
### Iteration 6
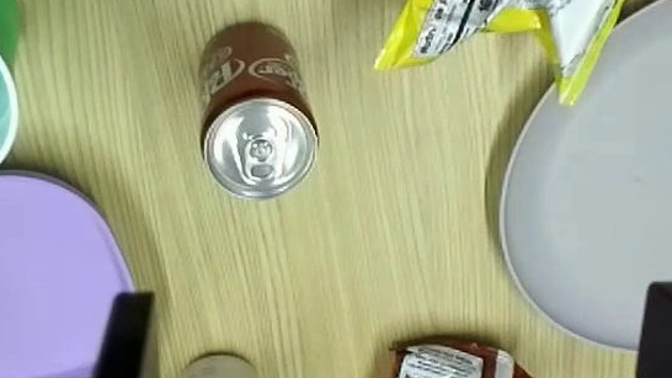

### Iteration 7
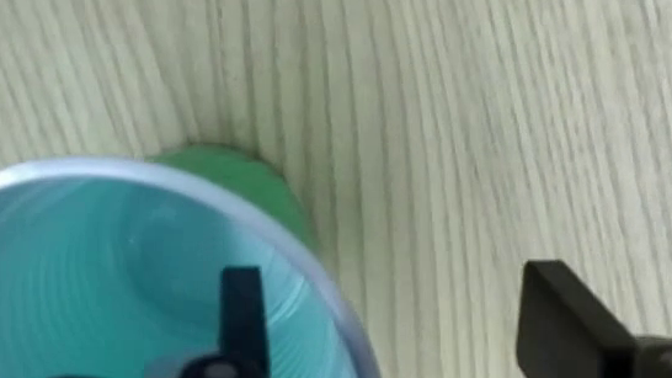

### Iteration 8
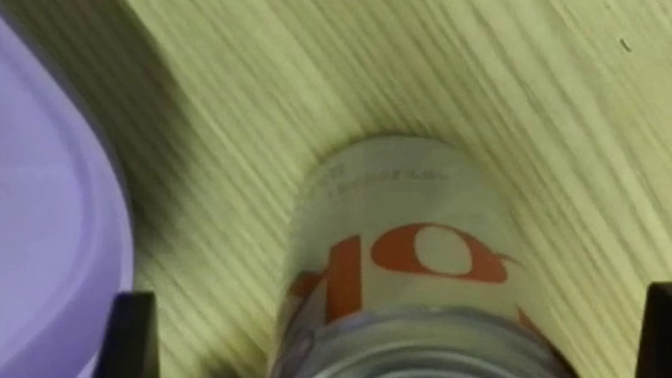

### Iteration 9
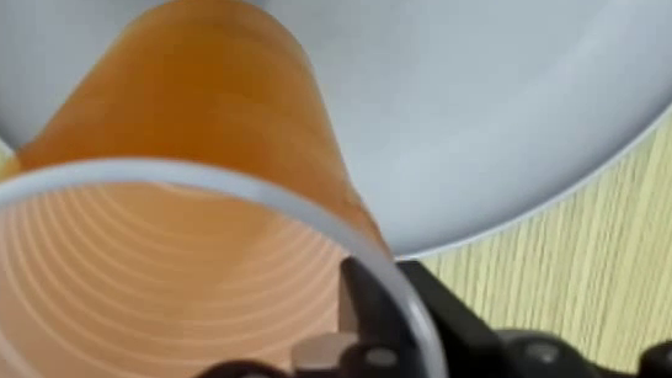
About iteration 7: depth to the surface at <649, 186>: 25 centimetres
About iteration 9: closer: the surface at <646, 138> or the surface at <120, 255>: the surface at <120, 255>
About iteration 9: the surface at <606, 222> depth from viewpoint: 33 centimetres
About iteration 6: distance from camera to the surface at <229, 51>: 46 centimetres
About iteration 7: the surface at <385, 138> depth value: 25 centimetres
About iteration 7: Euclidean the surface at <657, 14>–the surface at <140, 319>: 16 centimetres
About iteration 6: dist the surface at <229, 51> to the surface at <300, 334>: 22 centimetres
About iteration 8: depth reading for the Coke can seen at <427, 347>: 14 centimetres
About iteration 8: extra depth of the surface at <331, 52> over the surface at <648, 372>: 6 centimetres
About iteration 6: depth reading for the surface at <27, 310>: 57 centimetres
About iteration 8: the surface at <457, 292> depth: 16 centimetres
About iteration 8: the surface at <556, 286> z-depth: 25 centimetres
